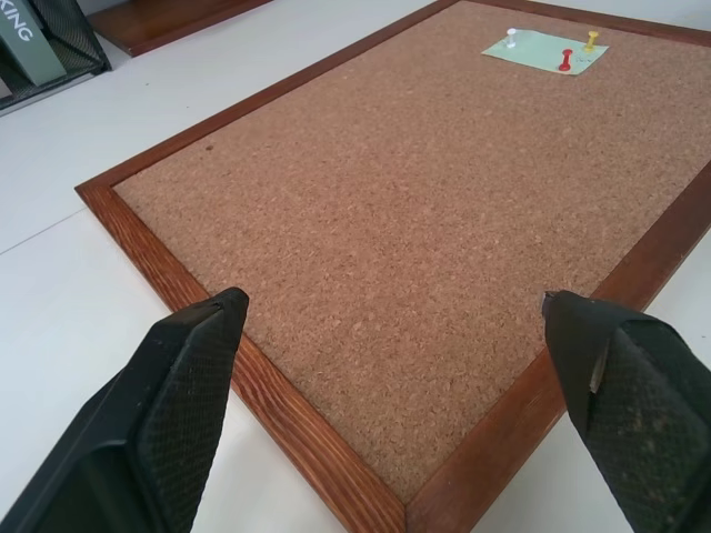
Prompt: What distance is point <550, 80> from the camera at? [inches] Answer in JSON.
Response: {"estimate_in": 11.5}

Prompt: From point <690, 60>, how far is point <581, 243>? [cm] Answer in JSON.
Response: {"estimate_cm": 19.6}

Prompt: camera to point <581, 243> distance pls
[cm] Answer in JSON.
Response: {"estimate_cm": 19.7}

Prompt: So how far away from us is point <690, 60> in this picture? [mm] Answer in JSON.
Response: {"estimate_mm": 286}

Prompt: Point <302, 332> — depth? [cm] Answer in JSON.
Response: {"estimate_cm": 18.7}

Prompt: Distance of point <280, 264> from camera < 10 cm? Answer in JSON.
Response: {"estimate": false}

